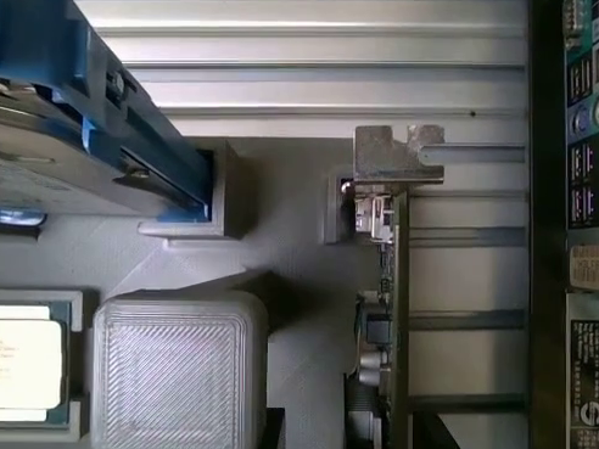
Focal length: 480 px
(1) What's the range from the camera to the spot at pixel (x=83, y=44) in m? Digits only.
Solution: 0.077
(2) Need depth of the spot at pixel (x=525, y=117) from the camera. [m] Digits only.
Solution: 0.226
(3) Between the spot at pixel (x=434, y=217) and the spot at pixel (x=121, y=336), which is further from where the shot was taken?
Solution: spot at pixel (x=434, y=217)
